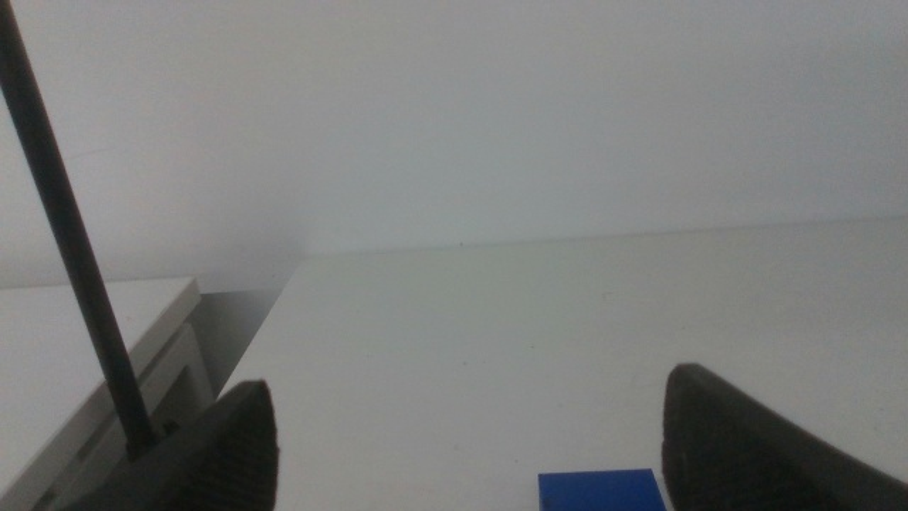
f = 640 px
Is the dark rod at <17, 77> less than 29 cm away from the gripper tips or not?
no
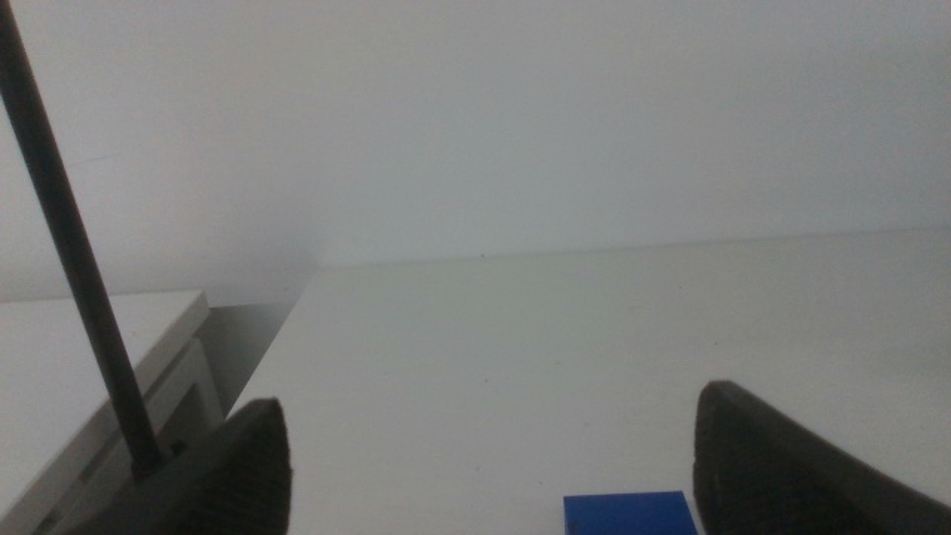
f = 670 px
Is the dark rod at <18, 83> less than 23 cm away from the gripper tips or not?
no
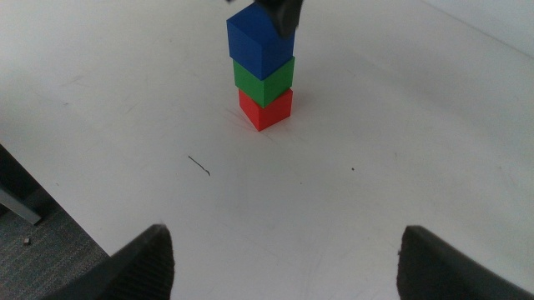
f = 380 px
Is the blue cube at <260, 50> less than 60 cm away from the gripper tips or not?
yes
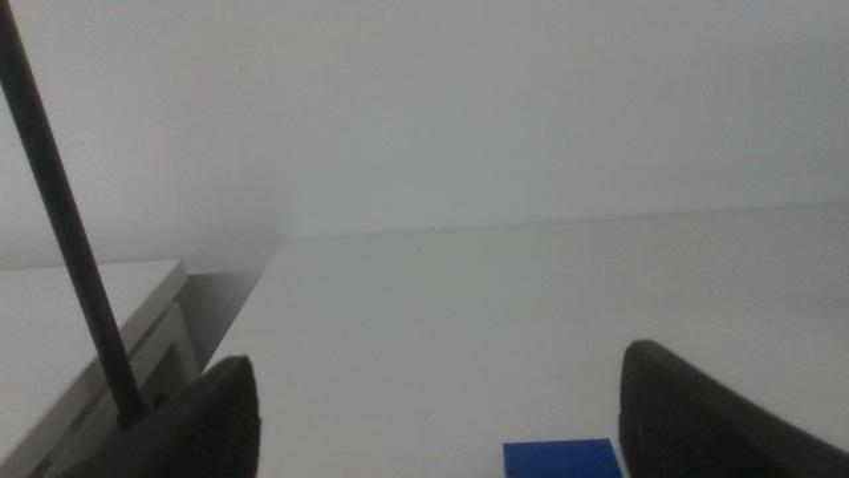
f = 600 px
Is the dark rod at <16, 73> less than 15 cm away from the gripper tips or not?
no
